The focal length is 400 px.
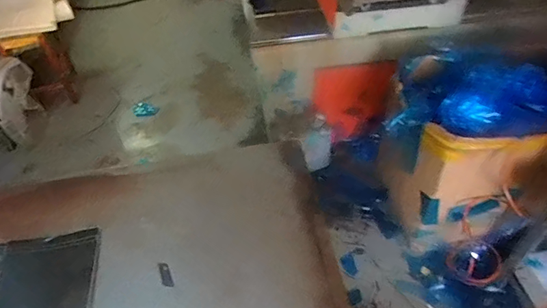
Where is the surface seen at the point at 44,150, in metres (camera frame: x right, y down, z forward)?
(-1.118, -0.015, 1.956)

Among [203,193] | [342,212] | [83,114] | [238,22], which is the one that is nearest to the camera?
[203,193]

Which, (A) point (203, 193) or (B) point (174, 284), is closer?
(B) point (174, 284)

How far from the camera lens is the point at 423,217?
1294 millimetres

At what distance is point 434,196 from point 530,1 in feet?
2.111

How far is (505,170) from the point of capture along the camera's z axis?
1.105 metres

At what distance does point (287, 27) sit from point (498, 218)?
114.3 centimetres

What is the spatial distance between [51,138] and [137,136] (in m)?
0.407

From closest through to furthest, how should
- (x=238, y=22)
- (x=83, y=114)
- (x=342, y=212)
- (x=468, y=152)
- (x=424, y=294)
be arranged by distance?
(x=468, y=152)
(x=424, y=294)
(x=342, y=212)
(x=83, y=114)
(x=238, y=22)

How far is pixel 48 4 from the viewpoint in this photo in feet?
5.927

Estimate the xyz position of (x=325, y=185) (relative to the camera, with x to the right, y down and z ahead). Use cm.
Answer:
(22.7, 13.8, 174.2)

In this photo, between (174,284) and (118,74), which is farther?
(118,74)

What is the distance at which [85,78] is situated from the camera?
2.018 metres

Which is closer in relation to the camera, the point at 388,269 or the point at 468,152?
the point at 468,152

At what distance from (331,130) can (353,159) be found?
0.169 m

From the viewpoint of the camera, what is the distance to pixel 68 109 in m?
2.014

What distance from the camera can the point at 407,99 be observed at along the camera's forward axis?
1205mm

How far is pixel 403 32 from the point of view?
4.433 feet

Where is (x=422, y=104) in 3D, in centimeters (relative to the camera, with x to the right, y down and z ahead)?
(44.5, -14.8, 119.6)

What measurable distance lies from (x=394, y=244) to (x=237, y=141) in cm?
88.3

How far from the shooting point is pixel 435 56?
126.3cm

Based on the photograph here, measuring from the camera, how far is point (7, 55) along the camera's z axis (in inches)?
71.51

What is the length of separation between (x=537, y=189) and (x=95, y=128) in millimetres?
1929
